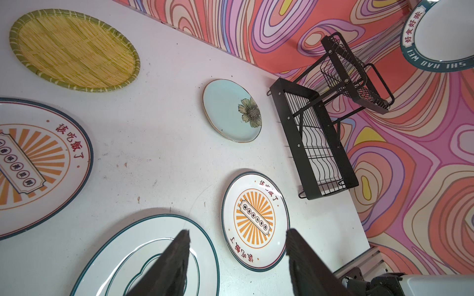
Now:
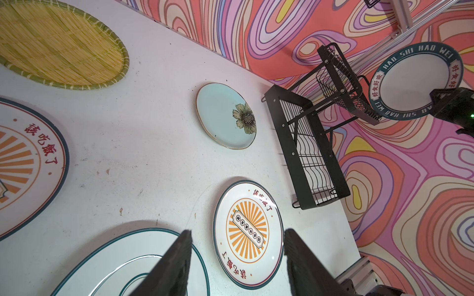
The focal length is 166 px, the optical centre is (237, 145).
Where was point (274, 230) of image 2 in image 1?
[280, 218]
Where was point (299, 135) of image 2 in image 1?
[305, 127]
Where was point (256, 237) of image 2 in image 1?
[263, 224]
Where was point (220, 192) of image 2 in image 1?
[227, 183]
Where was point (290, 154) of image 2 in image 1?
[295, 146]
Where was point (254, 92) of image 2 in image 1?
[260, 86]
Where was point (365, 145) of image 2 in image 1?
[375, 136]
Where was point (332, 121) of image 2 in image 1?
[340, 112]
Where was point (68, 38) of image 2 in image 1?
[86, 46]
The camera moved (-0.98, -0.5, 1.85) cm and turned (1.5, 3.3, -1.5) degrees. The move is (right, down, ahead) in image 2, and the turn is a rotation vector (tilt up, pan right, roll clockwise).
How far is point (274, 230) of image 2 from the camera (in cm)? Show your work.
Match in image 1: (280, 218)
Lens distortion: small, but non-square pixels can throw off triangulation
Depth ≈ 42.2 cm
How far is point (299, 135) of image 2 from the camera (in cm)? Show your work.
Match in image 1: (305, 127)
Lens distortion: small
With the camera's turn undone = (305, 127) rotated by (-1.5, -3.3, 1.5) degrees = (294, 133)
Shift in x = 294 - 299 = -5 px, too small to triangulate
Depth ≈ 66.6 cm
